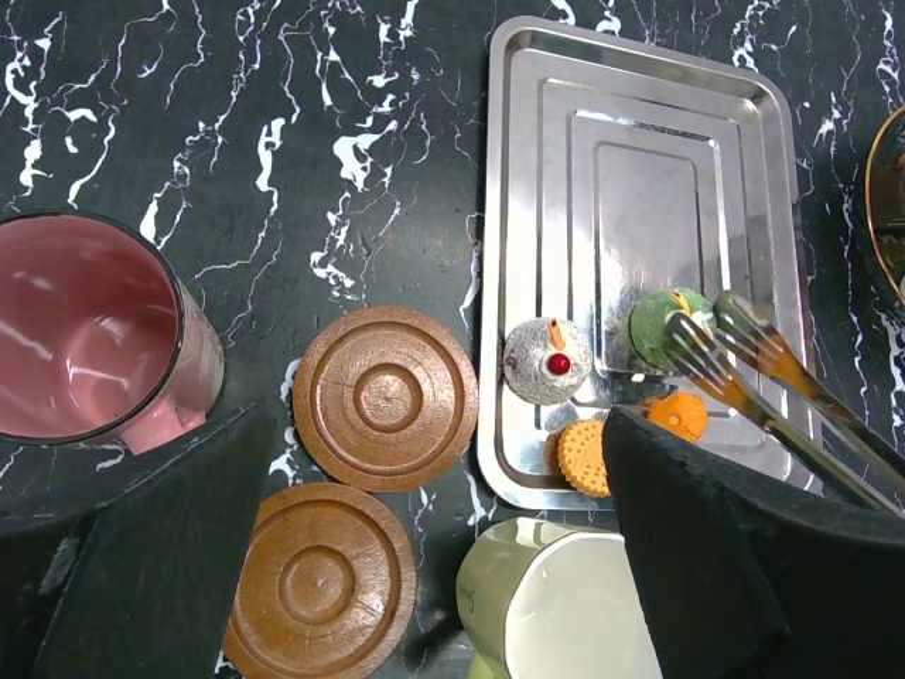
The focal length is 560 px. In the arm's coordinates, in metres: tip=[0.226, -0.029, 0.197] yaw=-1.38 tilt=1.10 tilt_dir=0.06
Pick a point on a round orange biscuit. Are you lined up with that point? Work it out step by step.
Round orange biscuit: pixel (580, 449)
Going straight down, the gripper lands at: (361, 439)
Error right in the picture ≈ 0.133 m
Error up in the picture ≈ -0.004 m
Picture right, in the arm's axes = (cos(yaw), sin(yaw)) = (cos(-1.38), sin(-1.38)) = (0.190, -0.982)
Picture up, in the arm's axes = (-sin(yaw), cos(yaw)) = (0.982, 0.190)
Move = error right · picture right + error up · picture up = 0.133 · (0.190, -0.982) + (-0.004) · (0.982, 0.190) = (0.021, -0.131) m
Target = tip + move = (0.226, -0.029) + (0.021, -0.131) = (0.247, -0.160) m
Distance to move = √(0.021² + (-0.131)²) = 0.133 m
Lined up (within 0.02 m)? 0.133 ≥ 0.02, so no
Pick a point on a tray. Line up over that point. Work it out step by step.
Tray: pixel (642, 161)
Going straight down, the gripper lands at: (361, 439)
Error right in the picture ≈ 0.202 m
Error up in the picture ≈ 0.209 m
Picture right, in the arm's axes = (cos(yaw), sin(yaw)) = (cos(-1.38), sin(-1.38)) = (0.190, -0.982)
Picture up, in the arm's axes = (-sin(yaw), cos(yaw)) = (0.982, 0.190)
Move = error right · picture right + error up · picture up = 0.202 · (0.190, -0.982) + 0.209 · (0.982, 0.190) = (0.244, -0.159) m
Target = tip + move = (0.226, -0.029) + (0.244, -0.159) = (0.470, -0.188) m
Distance to move = √(0.244² + (-0.159)²) = 0.291 m
Already lined up (within 0.02 m)? 0.291 ≥ 0.02, so no
